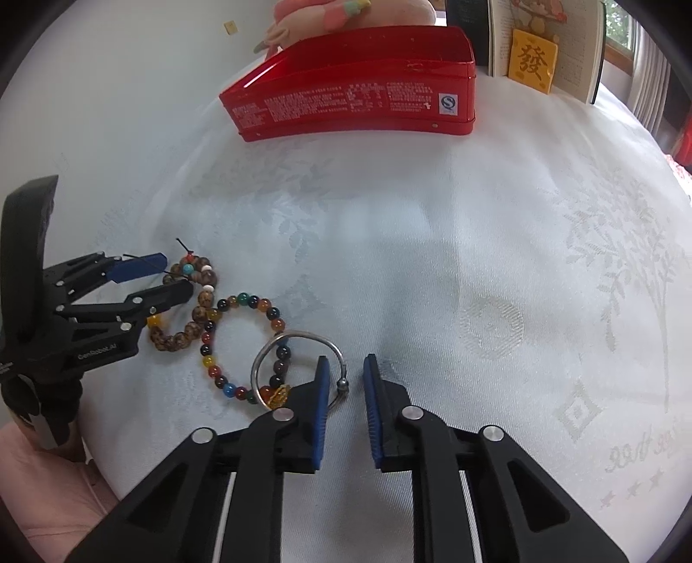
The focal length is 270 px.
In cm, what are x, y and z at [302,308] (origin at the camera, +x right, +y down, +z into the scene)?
(-2.4, 0.7, 14.6)

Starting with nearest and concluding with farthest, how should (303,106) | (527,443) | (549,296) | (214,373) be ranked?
1. (527,443)
2. (549,296)
3. (214,373)
4. (303,106)

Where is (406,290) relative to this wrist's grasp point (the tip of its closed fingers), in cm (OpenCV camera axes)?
(3.0, -3.9, 0.6)

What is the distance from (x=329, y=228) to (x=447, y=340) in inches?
3.90

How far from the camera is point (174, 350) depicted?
0.502ft

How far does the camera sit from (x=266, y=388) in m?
0.13

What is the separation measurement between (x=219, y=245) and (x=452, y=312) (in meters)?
0.17

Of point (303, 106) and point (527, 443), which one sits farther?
point (303, 106)

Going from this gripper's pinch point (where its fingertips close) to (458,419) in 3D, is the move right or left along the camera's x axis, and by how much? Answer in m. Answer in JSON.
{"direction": "right", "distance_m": 0.050}

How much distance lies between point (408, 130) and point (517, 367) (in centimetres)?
20.1

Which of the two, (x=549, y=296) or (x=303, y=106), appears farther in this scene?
(x=303, y=106)

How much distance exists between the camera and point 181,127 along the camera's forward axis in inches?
15.52

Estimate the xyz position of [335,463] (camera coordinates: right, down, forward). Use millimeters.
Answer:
(-5, 79, 107)

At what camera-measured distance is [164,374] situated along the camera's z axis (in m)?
0.15

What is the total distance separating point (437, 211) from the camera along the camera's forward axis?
0.497 ft

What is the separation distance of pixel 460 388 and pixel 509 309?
0.05 metres

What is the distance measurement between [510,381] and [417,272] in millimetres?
74

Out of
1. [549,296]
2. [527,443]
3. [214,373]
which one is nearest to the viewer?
[527,443]

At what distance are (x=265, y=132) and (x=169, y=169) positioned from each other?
0.19 meters

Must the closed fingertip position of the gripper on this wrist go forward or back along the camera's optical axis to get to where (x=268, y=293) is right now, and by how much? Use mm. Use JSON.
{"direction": "forward", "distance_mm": 27}

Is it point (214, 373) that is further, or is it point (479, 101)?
point (479, 101)

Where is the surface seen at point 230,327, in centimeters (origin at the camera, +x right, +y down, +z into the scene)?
(-7.1, 2.0, 15.2)

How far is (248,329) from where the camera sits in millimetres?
149

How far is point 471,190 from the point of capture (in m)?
0.15

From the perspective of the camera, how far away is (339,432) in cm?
11.3

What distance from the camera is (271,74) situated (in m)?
0.26

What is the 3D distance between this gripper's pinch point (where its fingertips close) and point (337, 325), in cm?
2.3
